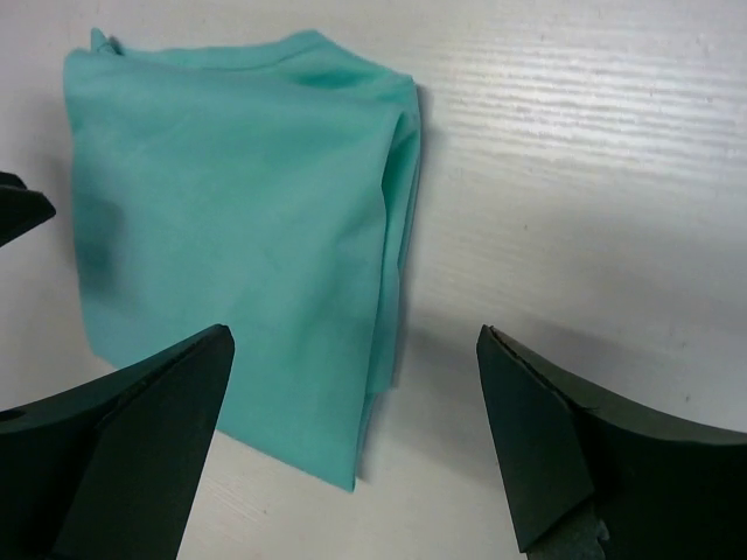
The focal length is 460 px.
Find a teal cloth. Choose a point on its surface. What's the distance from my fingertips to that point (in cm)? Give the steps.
Where the fingertips would meet: pixel (354, 338), depth ≈ 14.9 cm
Teal cloth: pixel (245, 175), depth ≈ 24.5 cm
Forward = object depth − fingertip depth = 24.5 − 14.9 = 9.6 cm
Right of the fingertips ≈ -6.3 cm
Down from the fingertips ≈ -7.6 cm
Straight-line distance = √(forward² + right² + down²) = √(9.6² + (-6.3)² + (-7.6)²) = 13.8 cm
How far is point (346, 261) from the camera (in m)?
0.224
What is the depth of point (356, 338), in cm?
23.7
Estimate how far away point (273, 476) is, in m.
0.303
